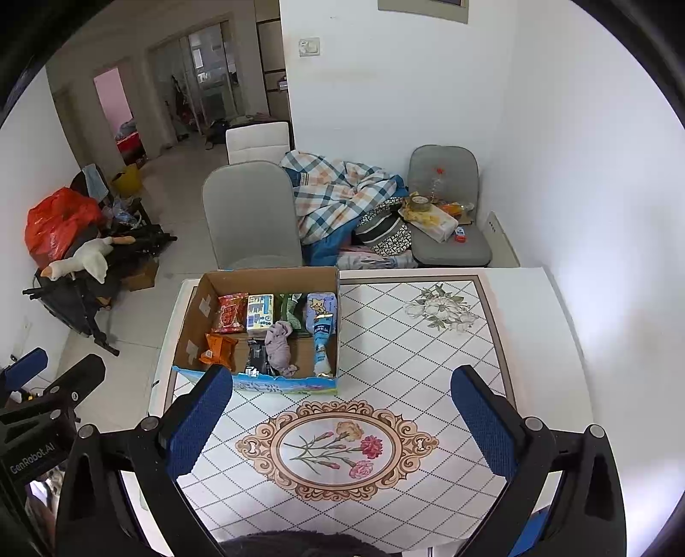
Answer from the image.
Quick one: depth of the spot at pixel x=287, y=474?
39.6 cm
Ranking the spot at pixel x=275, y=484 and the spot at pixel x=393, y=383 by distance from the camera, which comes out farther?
The spot at pixel x=393, y=383
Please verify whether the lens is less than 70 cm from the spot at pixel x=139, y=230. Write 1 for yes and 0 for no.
0
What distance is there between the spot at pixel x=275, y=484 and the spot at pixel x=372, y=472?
18.1 cm
